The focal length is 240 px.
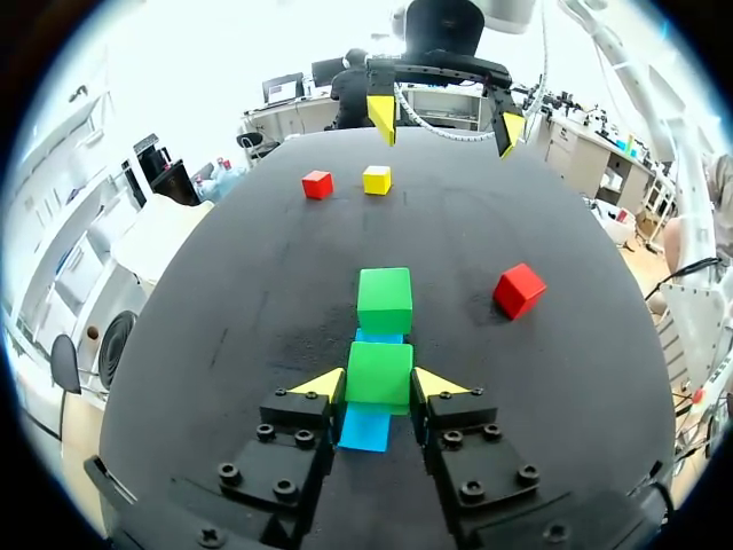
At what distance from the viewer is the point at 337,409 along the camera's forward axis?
0.270 ft

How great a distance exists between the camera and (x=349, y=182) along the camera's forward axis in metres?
0.349

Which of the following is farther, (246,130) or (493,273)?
(246,130)

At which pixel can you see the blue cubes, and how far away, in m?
(367, 427), 0.119 m

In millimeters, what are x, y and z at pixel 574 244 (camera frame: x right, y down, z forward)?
(259, -47, 237)

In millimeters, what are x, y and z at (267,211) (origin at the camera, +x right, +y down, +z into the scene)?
(-161, -101, 317)

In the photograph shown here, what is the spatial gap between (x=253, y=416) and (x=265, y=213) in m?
0.272

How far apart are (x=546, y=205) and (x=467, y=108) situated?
8.426 ft

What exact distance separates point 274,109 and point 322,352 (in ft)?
8.855

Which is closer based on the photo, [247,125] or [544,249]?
[544,249]

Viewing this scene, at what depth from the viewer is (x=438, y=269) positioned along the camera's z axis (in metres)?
0.223

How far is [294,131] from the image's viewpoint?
7.339ft

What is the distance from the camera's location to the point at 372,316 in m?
0.133

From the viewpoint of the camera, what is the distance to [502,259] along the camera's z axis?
227 millimetres

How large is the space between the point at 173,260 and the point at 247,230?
0.141 meters

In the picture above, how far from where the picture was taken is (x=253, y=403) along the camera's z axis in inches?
5.83

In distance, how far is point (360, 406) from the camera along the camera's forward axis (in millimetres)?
101

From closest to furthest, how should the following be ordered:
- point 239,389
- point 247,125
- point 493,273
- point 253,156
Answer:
1. point 239,389
2. point 493,273
3. point 253,156
4. point 247,125
